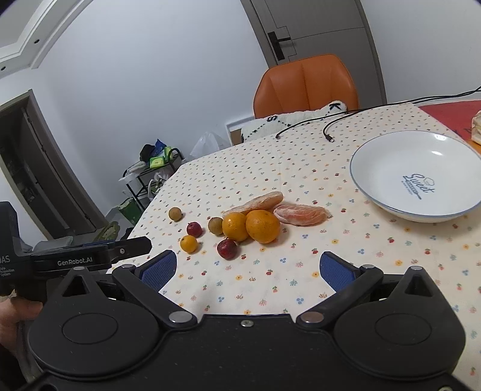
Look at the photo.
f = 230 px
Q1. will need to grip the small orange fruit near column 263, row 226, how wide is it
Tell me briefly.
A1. Looks like 4.2cm.

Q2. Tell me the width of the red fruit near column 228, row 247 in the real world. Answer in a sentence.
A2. I'd put it at 2.5cm.

